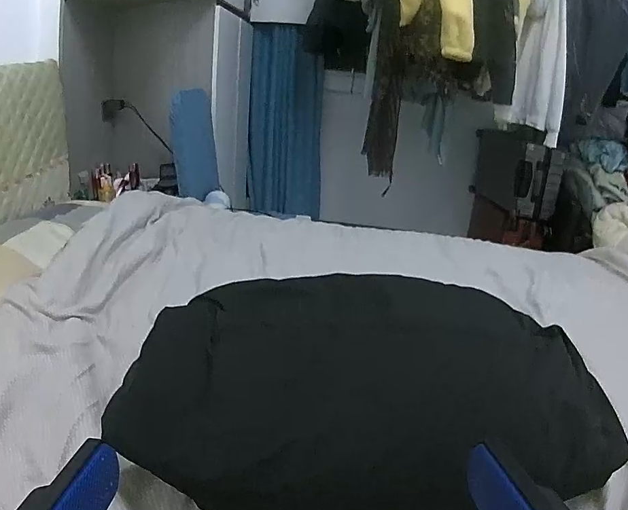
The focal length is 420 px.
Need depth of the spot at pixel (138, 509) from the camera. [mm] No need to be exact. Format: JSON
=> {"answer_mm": 319}
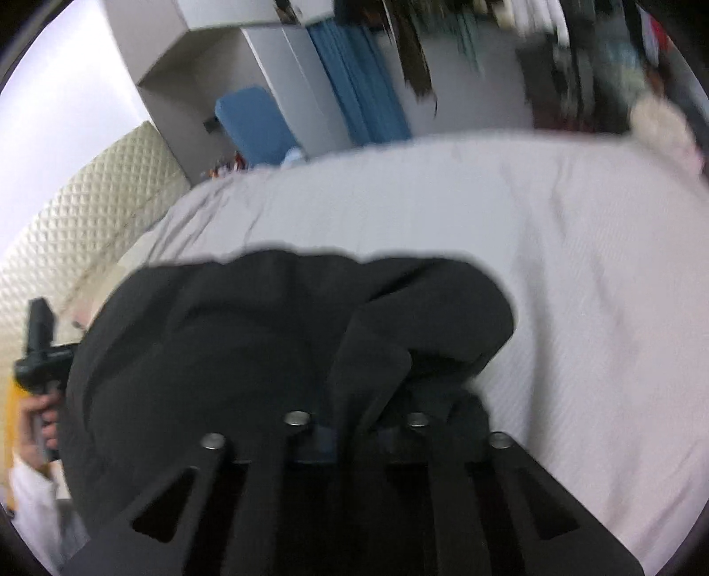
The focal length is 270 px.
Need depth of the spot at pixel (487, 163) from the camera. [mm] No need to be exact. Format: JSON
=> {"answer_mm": 438}
